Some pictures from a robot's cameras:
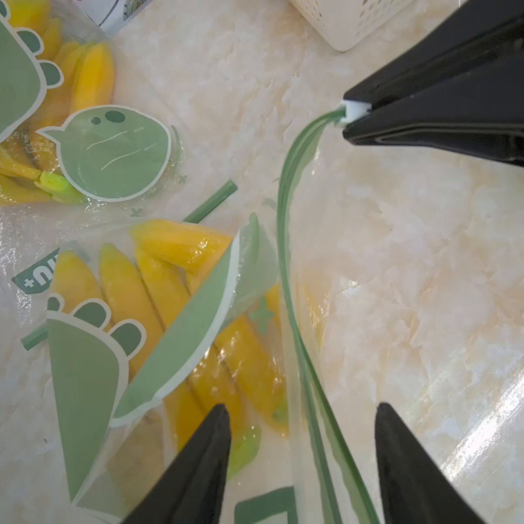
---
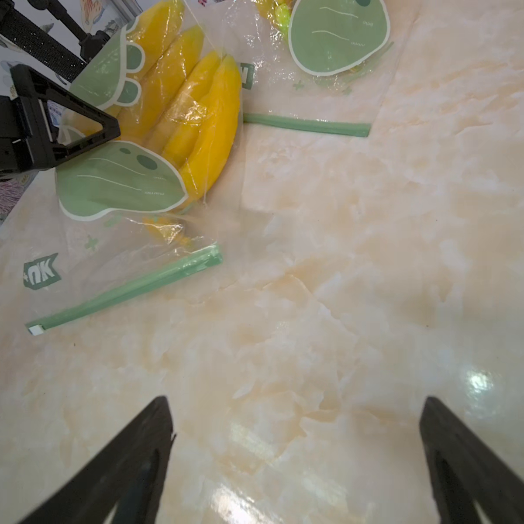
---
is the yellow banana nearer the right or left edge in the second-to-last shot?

Left.

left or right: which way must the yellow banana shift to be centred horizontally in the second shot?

Right.

